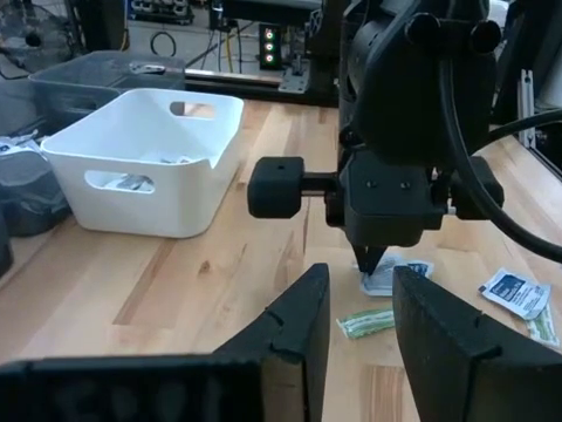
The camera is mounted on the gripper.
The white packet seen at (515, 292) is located 28 cm from the end effector's fingertips.
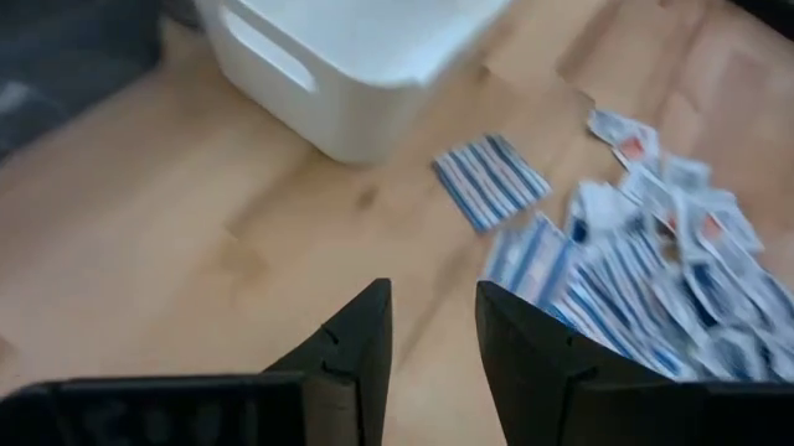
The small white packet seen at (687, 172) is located 30 cm from the end effector's fingertips.
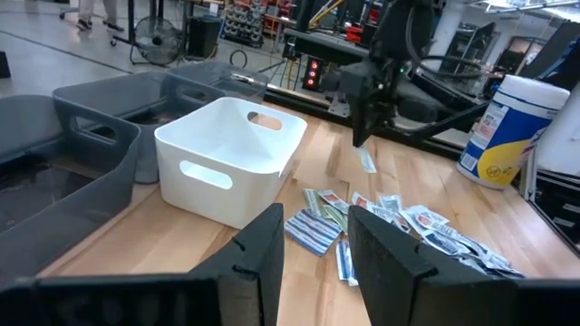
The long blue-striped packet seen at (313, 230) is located 26 cm from the end effector's fingertips.
